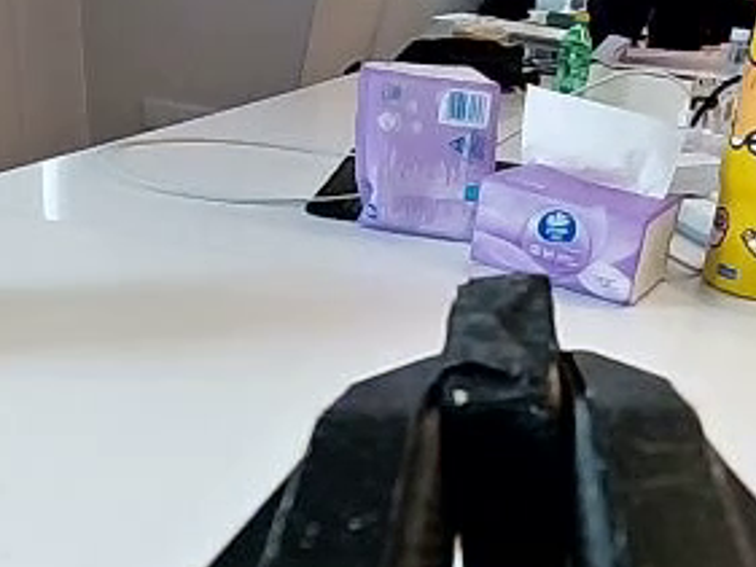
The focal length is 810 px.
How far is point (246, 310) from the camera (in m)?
0.373
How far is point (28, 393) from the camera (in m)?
0.280
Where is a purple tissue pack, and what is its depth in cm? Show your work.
Pixel: (426, 116)
Edge pixels: (357, 146), (494, 155)
Span in pixels = √((494 - 357)² + (155 - 146)²) = 137 px
Physical span ≈ 9.0 cm
Depth = focal length × physical span / span in pixels = 810 × 9.0 / 137 = 53.2 cm
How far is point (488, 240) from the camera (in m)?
0.502
